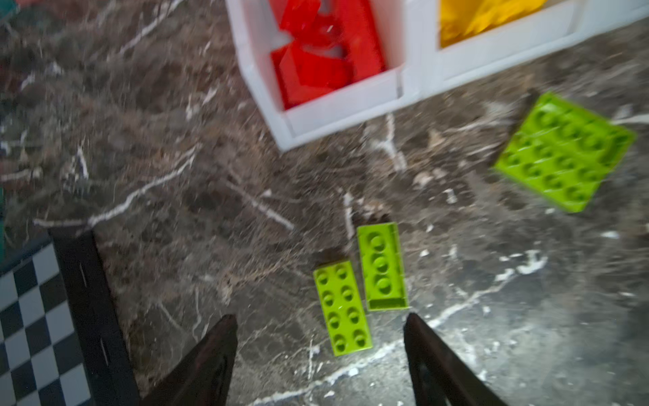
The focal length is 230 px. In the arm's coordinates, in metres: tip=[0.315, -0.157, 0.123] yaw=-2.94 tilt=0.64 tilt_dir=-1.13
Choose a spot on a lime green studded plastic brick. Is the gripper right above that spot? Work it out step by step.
Lime green studded plastic brick: pixel (341, 303)
Spot straight below the gripper: (336, 281)
Gap right in the image ≈ 0.004 m
Gap up in the image ≈ -0.016 m
Image right, in the arm's axes = (cos(yaw), sin(yaw)) = (cos(-2.94), sin(-2.94)) = (-0.980, -0.200)
Image up, in the arm's axes = (-sin(yaw), cos(yaw)) = (0.200, -0.980)
Move = gap right × image right + gap up × image up = 0.004 × (-0.980, -0.200) + (-0.016) × (0.200, -0.980) = (-0.007, 0.015) m
Goal = tip + move = (0.315, -0.157) + (-0.007, 0.015) = (0.308, -0.142) m
Distance to move = √((-0.007)² + 0.015²) = 0.017 m
Lined up (within 0.02 m)? 0.017 < 0.02, so yes
